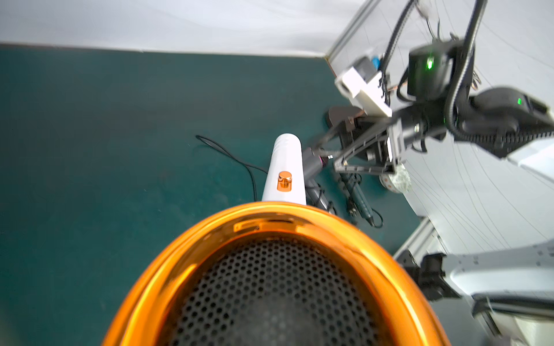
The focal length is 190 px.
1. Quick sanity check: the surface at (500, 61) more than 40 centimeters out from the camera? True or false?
true
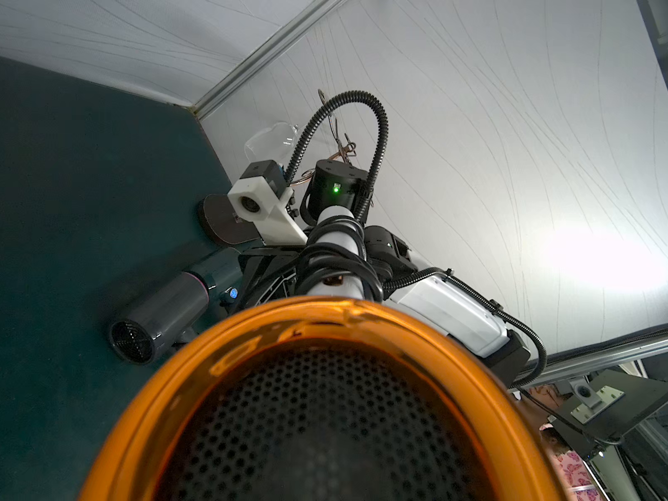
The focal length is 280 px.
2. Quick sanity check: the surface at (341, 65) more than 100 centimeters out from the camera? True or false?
false
